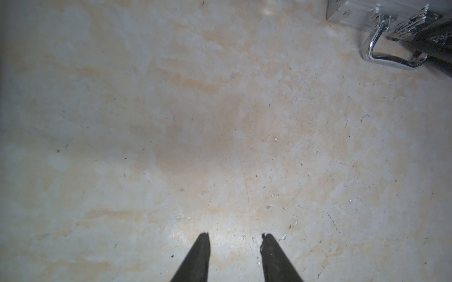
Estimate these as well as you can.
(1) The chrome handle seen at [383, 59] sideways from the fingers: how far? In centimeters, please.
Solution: 20.4 right
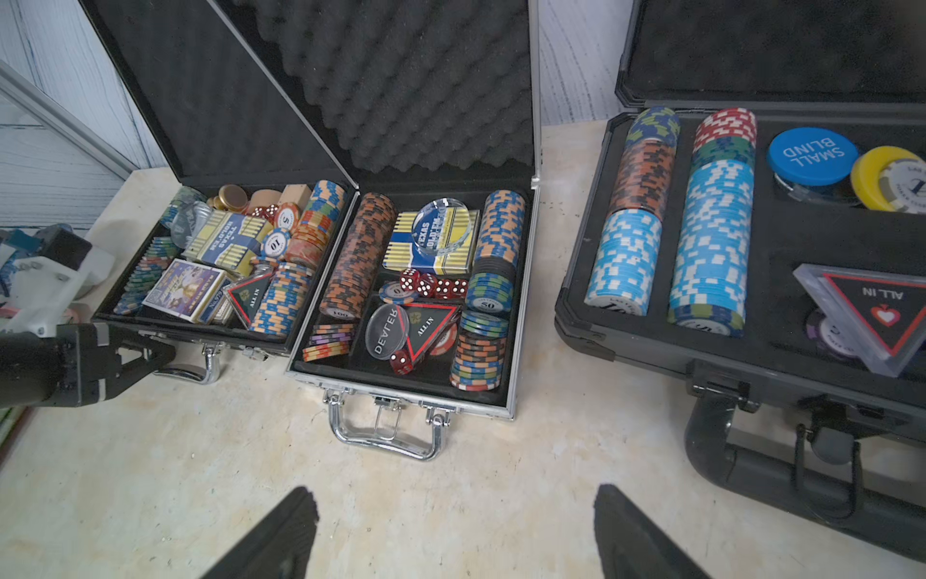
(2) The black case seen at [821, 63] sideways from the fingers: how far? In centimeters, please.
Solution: 26.6 right
